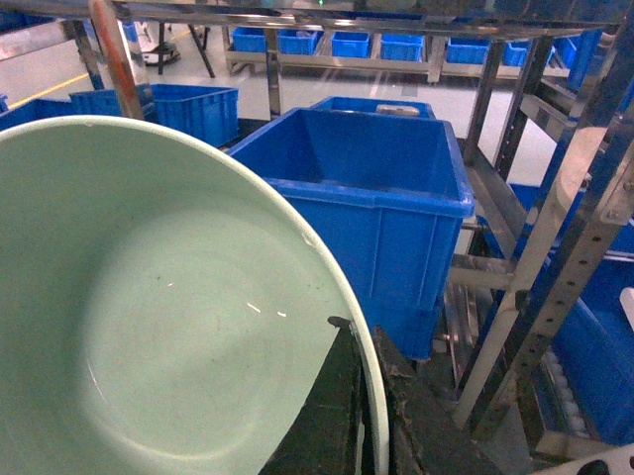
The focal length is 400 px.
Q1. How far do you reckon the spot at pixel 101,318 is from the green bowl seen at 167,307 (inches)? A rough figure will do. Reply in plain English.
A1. The vector from the spot at pixel 101,318 to the green bowl seen at 167,307 has a length of 1 in.

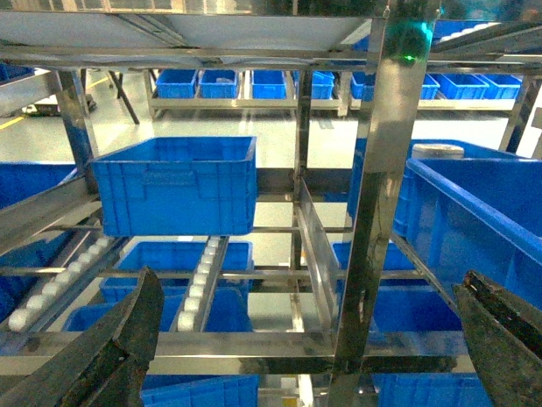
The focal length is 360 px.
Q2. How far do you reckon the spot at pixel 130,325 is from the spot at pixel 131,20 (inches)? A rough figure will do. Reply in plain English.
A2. The vector from the spot at pixel 130,325 to the spot at pixel 131,20 has a length of 12 in.

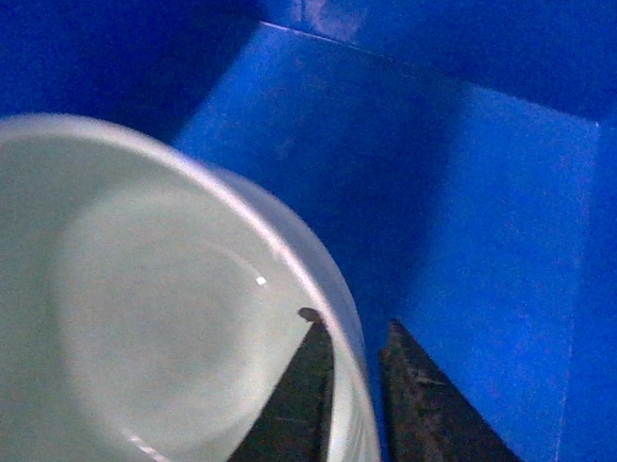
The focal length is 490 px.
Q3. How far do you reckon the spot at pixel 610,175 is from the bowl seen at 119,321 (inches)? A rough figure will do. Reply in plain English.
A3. The vector from the spot at pixel 610,175 to the bowl seen at 119,321 has a length of 11 in.

